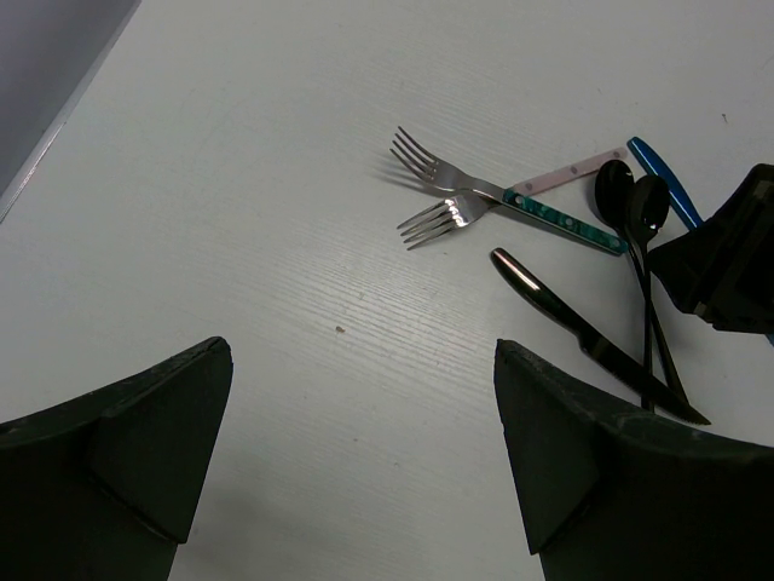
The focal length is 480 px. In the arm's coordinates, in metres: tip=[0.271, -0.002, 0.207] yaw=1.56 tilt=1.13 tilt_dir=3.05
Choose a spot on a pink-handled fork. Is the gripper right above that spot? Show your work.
Pink-handled fork: pixel (465, 210)
Spot straight below the gripper: (324, 382)
Gap right in the image ≈ 0.105 m
Gap up in the image ≈ 0.134 m
Image right, in the arm's axes = (cos(yaw), sin(yaw)) = (cos(1.56), sin(1.56)) = (0.011, 1.000)
Image up, in the arm's axes = (-sin(yaw), cos(yaw)) = (-1.000, 0.011)
Move = gap right * image right + gap up * image up = 0.105 * (0.011, 1.000) + 0.134 * (-1.000, 0.011) = (-0.133, 0.106) m
New position = tip + move = (0.271, -0.002) + (-0.133, 0.106) = (0.138, 0.104) m
Length of the move = sqrt((-0.133)^2 + 0.106^2) = 0.170 m
Lined up (within 0.02 m)? 0.170 >= 0.02, so no
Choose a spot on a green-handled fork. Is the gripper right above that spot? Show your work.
Green-handled fork: pixel (442, 220)
Spot straight below the gripper: (324, 382)
Gap right in the image ≈ 0.087 m
Gap up in the image ≈ 0.126 m
Image right, in the arm's axes = (cos(yaw), sin(yaw)) = (cos(1.56), sin(1.56)) = (0.011, 1.000)
Image up, in the arm's axes = (-sin(yaw), cos(yaw)) = (-1.000, 0.011)
Move = gap right * image right + gap up * image up = 0.087 * (0.011, 1.000) + 0.126 * (-1.000, 0.011) = (-0.125, 0.088) m
New position = tip + move = (0.271, -0.002) + (-0.125, 0.088) = (0.146, 0.086) m
Length of the move = sqrt((-0.125)^2 + 0.088^2) = 0.153 m
Lined up (within 0.02 m)? 0.153 >= 0.02, so no
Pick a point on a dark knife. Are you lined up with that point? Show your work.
Dark knife: pixel (581, 339)
Spot straight below the gripper: (324, 382)
Gap right in the image ≈ 0.200 m
Gap up in the image ≈ 0.035 m
Image right, in the arm's axes = (cos(yaw), sin(yaw)) = (cos(1.56), sin(1.56)) = (0.011, 1.000)
Image up, in the arm's axes = (-sin(yaw), cos(yaw)) = (-1.000, 0.011)
Move = gap right * image right + gap up * image up = 0.200 * (0.011, 1.000) + 0.035 * (-1.000, 0.011) = (-0.033, 0.200) m
New position = tip + move = (0.271, -0.002) + (-0.033, 0.200) = (0.238, 0.198) m
Length of the move = sqrt((-0.033)^2 + 0.200^2) = 0.203 m
Lined up (within 0.02 m)? 0.203 >= 0.02, so no
